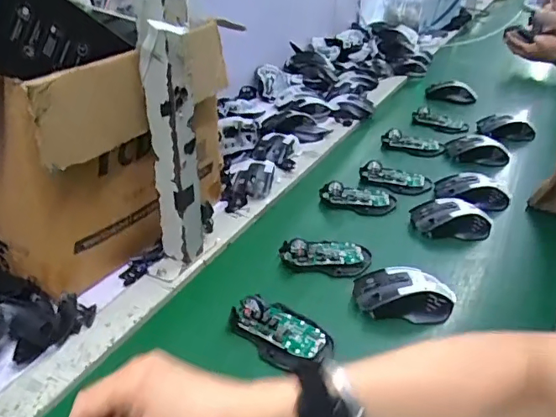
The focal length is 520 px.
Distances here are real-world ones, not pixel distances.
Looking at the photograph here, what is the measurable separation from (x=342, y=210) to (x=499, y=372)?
45.5 centimetres

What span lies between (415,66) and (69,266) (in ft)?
3.727

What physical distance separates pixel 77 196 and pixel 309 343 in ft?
0.938

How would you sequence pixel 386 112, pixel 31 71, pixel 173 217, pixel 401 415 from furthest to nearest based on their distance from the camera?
pixel 386 112 → pixel 173 217 → pixel 31 71 → pixel 401 415

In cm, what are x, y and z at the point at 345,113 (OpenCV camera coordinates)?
(14.4, -20.3, 111.3)

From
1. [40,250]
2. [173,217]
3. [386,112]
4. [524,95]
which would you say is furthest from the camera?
[524,95]

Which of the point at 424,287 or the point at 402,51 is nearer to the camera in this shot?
the point at 424,287

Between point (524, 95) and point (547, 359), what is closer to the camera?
point (547, 359)

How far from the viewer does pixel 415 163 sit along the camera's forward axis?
918 millimetres

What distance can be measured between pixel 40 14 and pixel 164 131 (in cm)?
16.2

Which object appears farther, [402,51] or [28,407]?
[402,51]

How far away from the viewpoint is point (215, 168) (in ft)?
2.514

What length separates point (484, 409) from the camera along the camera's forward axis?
1.139 feet

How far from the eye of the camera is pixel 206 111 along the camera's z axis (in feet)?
2.325

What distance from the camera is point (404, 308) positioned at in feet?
1.880

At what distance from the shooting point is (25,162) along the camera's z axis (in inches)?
19.49

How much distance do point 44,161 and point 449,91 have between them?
0.984 metres

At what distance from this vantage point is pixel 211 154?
743mm

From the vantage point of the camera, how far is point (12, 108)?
1.540ft

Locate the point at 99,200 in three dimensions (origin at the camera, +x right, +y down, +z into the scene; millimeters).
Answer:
(-199, -9, 579)

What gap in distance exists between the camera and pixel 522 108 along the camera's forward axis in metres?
1.366

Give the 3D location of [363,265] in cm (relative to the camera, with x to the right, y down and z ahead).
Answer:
(10.8, 7.2, 66.1)

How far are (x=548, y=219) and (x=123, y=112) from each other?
634 millimetres
